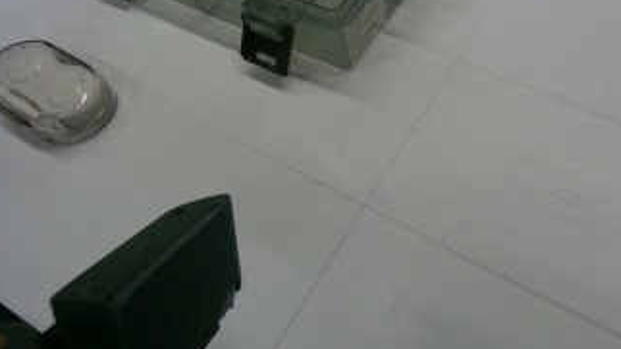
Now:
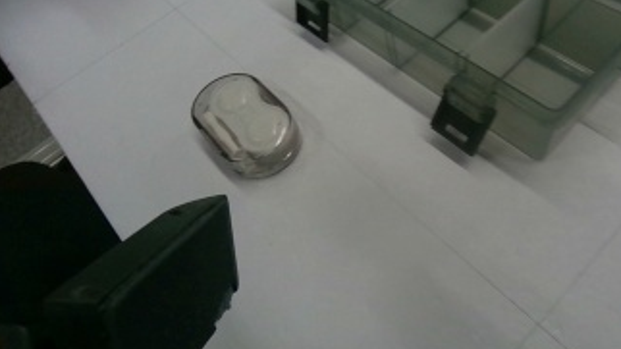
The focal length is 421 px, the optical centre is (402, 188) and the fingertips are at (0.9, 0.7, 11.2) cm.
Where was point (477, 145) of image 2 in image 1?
[287, 65]
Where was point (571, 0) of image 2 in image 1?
out of view
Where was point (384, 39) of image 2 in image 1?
out of view
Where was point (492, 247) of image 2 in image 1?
[316, 152]
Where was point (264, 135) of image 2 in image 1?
[67, 95]
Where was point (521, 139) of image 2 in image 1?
[328, 53]
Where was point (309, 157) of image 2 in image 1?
[128, 112]
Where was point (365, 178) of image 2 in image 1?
[188, 119]
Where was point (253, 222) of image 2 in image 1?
[76, 185]
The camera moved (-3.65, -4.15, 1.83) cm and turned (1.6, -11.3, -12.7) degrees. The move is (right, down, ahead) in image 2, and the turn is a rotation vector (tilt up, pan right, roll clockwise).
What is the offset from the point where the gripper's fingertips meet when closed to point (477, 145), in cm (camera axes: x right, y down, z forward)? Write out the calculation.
Match in image 1: (287, 65)
Lens distortion: small
Without the rotation = (287, 65) rotated by (-1.6, 11.3, 12.7) degrees = (400, 68)
Disparity in x = 400 - 477 = -77 px
Pixels from centre = 400 - 402 = -2 px
Depth = (focal length × move right - pixels from centre × move ahead) / disparity = (421 × (-3.65) - (-2) × 1.83) / (-77) = (-1536.65 - (-3.66)) / (-77) = -1532.99 / (-77) = 19.9 cm
Right of the camera = (x - centre x) × depth / focal length = (477 - 402) × 19.9 / 421 = 3.5 cm
Down from the camera = (y - centre y) × depth / focal length = (145 - 188) × 19.9 / 421 = -2.0 cm
From the fingertips = (right, down, depth) - fingertips = (3.5, -2.0, 19.9) - (0.9, 0.7, 11.2) = (2.6, -2.7, 8.7) cm
Between the fingers? no
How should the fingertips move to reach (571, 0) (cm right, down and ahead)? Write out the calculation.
Match in image 1: out of view, so can't triangulate
Depth ≈ 19.8 cm
Right of the camera = (x - centre x) × depth / focal length = (571 - 402) × 19.8 / 421 = 7.9 cm
Down from the camera = (y - centre y) × depth / focal length = (0 - 188) × 19.8 / 421 = -8.8 cm
From the fingertips = (right, down, depth) - fingertips = (7.9, -8.8, 19.8) - (0.9, 0.7, 11.2) = (7.0, -9.5, 8.6) cm
Between the fingers? no
